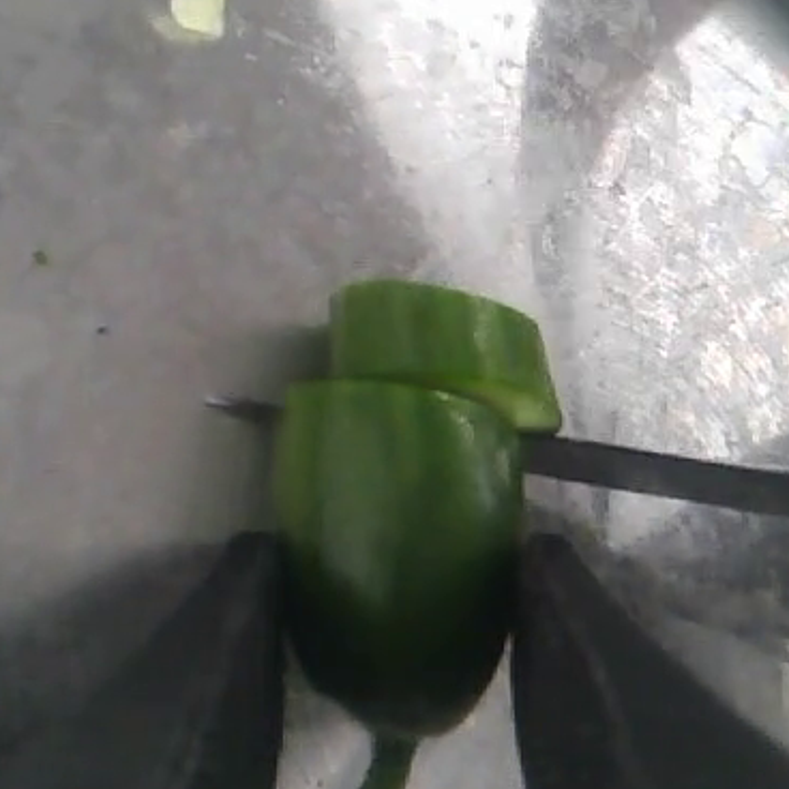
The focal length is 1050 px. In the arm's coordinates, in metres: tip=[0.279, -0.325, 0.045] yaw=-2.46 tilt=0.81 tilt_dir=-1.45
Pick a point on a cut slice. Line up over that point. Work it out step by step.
Cut slice: at (442, 344)
Where the gripper would land: (400, 610)
Offset right in the image ≈ -0.002 m
Offset up in the image ≈ 0.028 m
Image right, in the arm's axes = (cos(yaw), sin(yaw)) = (cos(-2.46), sin(-2.46)) = (-0.777, -0.630)
Image up, in the arm's axes = (-sin(yaw), cos(yaw)) = (0.630, -0.777)
Move = offset right × image right + offset up × image up = -0.002 × (-0.777, -0.630) + 0.028 × (0.630, -0.777) = (0.019, -0.020) m
New position = tip + move = (0.279, -0.325) + (0.019, -0.020) = (0.298, -0.345) m
Length of the move = √(0.019² + (-0.020)²) = 0.028 m
Lined up before the move (within 0.02 m)? 0.028 ≥ 0.02, so no
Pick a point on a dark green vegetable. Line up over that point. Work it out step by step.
Dark green vegetable: at (399, 547)
Where the gripper would land: (400, 610)
Offset right in the image ≈ -0.007 m
Offset up in the image ≈ 0.006 m
Image right, in the arm's axes = (cos(yaw), sin(yaw)) = (cos(-2.46), sin(-2.46)) = (-0.777, -0.630)
Image up, in the arm's axes = (-sin(yaw), cos(yaw)) = (0.630, -0.777)
Move = offset right × image right + offset up × image up = -0.007 × (-0.777, -0.630) + 0.006 × (0.630, -0.777) = (0.009, 0.000) m
New position = tip + move = (0.279, -0.325) + (0.009, 0.000) = (0.288, -0.325) m
Length of the move = √(0.009² + 0.000²) = 0.009 m
Lined up before the move (within 0.02 m)? 0.009 < 0.02, so yes
